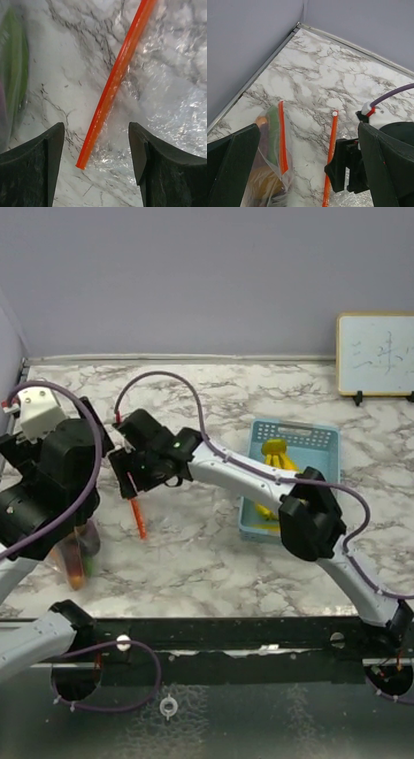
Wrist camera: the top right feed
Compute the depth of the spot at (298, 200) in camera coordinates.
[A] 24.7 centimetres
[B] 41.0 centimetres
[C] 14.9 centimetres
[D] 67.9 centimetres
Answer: B
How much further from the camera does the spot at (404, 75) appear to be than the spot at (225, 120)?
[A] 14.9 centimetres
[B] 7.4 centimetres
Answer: A
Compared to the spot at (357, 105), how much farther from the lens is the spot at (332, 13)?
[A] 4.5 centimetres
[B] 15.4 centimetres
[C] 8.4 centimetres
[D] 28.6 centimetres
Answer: C
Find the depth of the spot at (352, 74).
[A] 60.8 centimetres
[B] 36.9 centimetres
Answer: A
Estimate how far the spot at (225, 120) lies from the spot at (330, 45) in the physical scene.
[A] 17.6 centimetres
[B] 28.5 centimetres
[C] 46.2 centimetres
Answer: C
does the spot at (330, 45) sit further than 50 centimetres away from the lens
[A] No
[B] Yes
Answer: B
